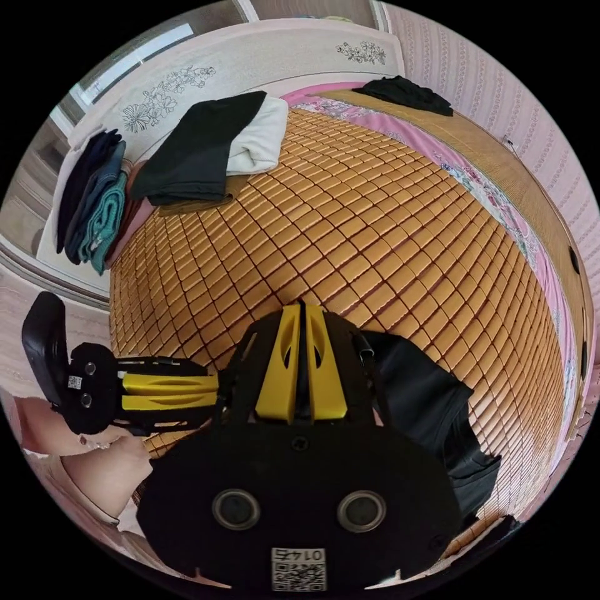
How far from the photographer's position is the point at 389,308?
0.813 feet

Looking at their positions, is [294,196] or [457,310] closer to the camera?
[457,310]

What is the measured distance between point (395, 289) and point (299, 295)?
0.498 feet

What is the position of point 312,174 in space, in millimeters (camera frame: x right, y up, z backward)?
(25, 308, -340)

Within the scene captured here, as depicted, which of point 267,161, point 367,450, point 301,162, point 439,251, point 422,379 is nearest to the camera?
point 367,450

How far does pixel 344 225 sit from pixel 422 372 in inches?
10.78

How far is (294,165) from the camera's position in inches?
14.04

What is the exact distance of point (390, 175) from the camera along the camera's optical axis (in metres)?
0.31

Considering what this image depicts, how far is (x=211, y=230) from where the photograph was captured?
330 millimetres

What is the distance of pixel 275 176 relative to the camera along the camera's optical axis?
1.142ft

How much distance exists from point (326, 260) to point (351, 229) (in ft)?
0.26

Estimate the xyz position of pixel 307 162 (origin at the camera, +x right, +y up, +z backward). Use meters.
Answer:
(0.015, 0.366, -0.355)

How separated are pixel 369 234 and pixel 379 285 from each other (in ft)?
0.31

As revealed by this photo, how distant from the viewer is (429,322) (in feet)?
0.77

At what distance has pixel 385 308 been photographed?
0.25 metres

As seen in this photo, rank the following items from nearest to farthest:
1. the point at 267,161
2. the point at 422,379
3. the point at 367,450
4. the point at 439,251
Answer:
1. the point at 367,450
2. the point at 422,379
3. the point at 439,251
4. the point at 267,161

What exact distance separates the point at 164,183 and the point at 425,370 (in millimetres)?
629

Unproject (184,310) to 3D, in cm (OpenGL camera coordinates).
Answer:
(-23.3, -0.6, -30.4)

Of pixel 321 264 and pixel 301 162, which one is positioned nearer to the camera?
pixel 321 264

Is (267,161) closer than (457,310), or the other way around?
(457,310)

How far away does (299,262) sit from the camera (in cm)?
29.0

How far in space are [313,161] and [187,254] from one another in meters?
0.37

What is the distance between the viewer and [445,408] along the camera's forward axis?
0.19 meters
